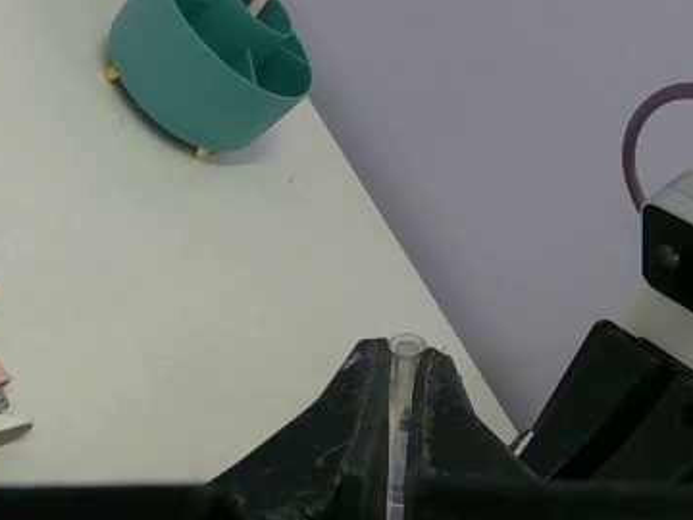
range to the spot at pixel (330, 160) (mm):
808
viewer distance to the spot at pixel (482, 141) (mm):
789
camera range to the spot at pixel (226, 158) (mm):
671
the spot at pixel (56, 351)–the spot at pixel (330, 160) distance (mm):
420
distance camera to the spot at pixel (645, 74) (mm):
695
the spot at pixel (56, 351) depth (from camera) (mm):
446
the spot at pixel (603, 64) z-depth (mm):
715
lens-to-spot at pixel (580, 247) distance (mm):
753
